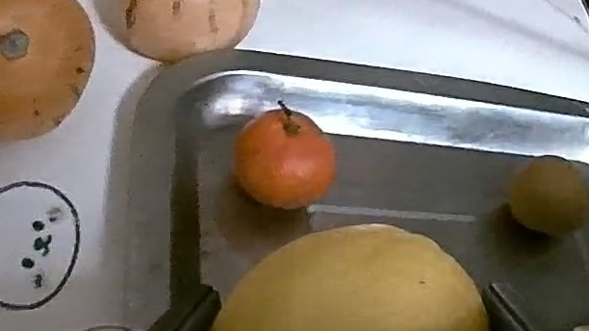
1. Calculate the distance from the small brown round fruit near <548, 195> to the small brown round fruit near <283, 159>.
8.8 cm
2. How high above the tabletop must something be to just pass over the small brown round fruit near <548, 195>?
2.8 cm
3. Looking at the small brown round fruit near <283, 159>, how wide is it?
3.0 cm
